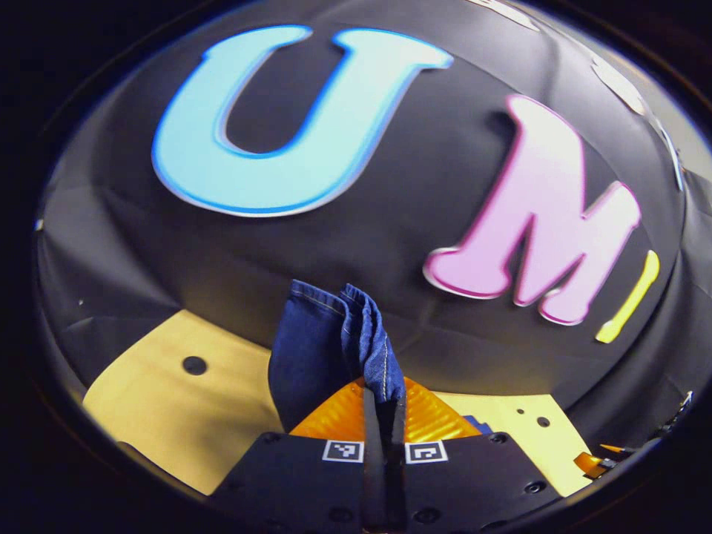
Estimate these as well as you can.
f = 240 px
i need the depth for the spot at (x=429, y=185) 22.4 centimetres
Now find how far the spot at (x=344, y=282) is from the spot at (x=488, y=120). 27.4 centimetres
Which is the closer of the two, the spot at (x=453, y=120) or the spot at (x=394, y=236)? the spot at (x=453, y=120)
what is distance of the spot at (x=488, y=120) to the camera 17.1 centimetres
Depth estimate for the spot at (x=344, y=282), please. 29.9 centimetres
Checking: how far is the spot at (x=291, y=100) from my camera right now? 18.6 centimetres
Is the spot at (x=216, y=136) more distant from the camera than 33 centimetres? nope
